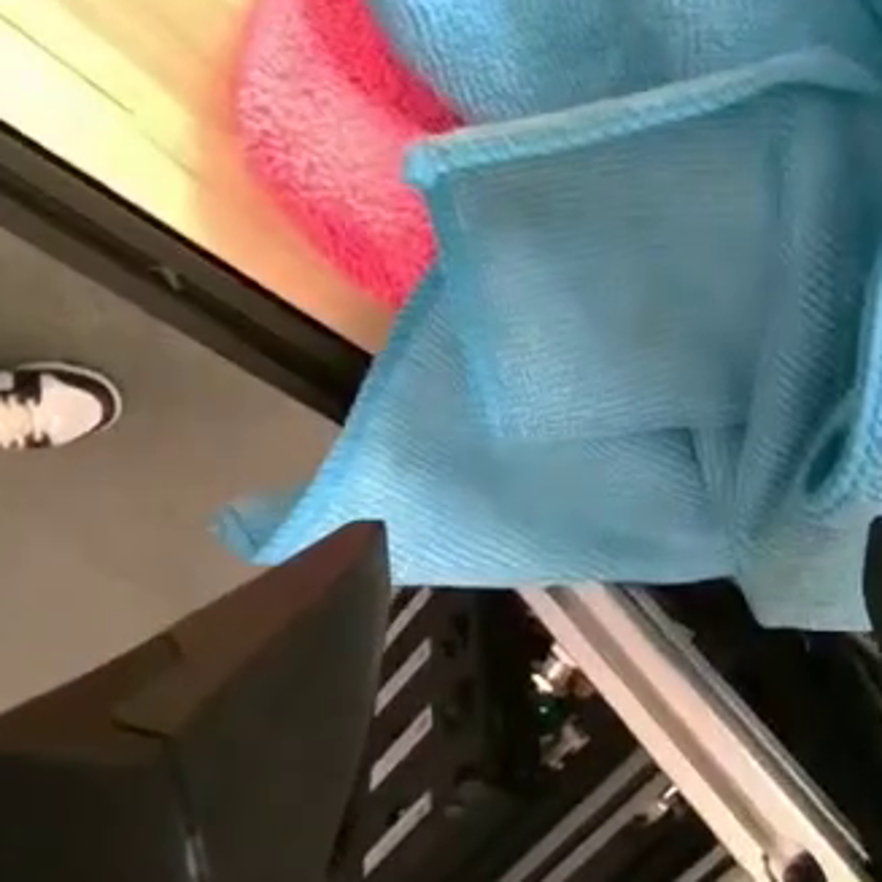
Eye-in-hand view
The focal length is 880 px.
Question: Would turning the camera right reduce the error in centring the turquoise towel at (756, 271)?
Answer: yes

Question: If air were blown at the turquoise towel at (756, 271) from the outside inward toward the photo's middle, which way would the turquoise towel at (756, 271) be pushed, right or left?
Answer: left

